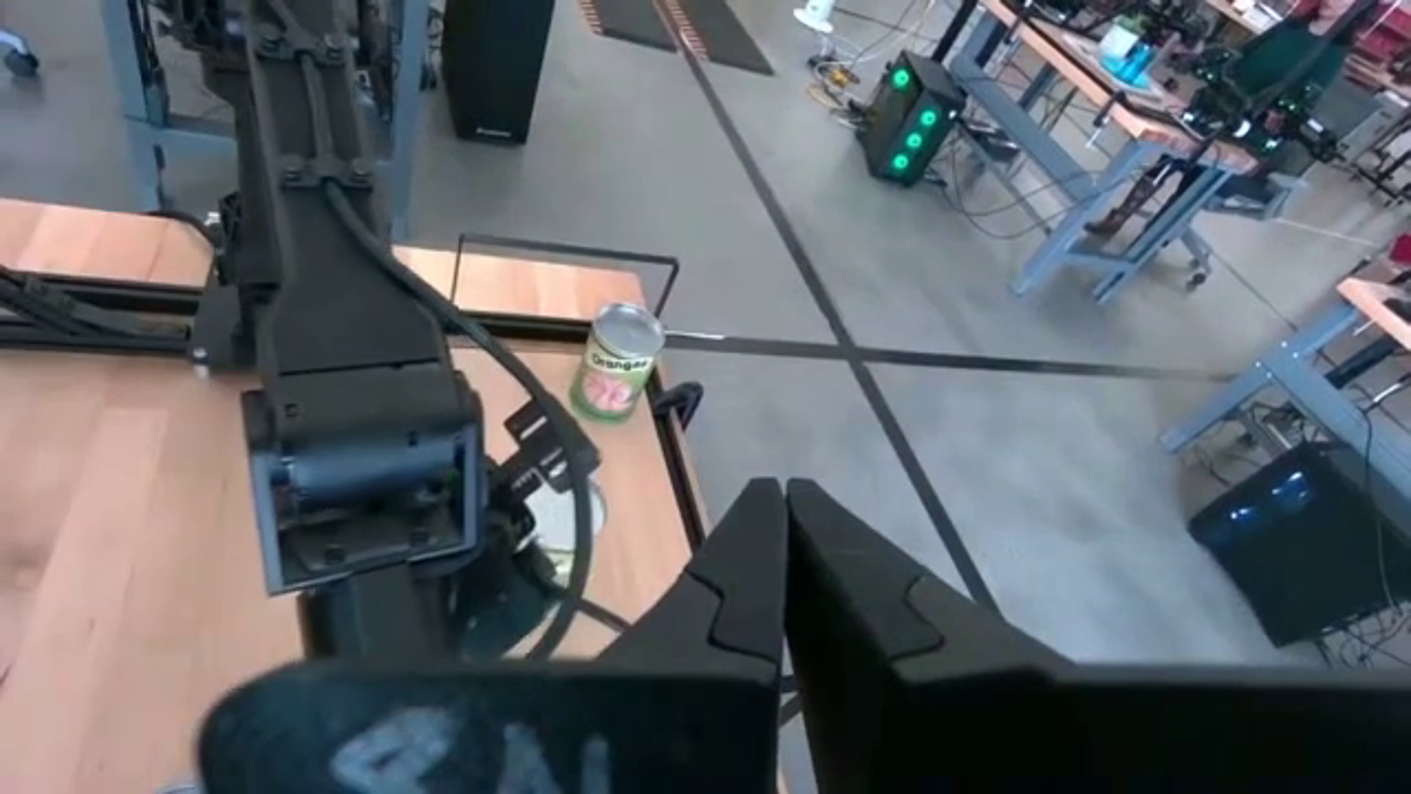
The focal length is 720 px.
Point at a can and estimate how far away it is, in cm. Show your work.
Position in the image: (629, 334)
Edges: (600, 417), (637, 306)
Span in the image = √((637 − 600)² + (417 − 306)²) = 117 px
Actual span ≈ 11.2 cm
Depth = focal length × actual span ÷ span in the image = 720 × 11.2 ÷ 117 = 68.9 cm
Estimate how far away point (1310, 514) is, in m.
2.190
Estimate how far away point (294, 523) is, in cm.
26.2
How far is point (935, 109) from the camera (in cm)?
344.9
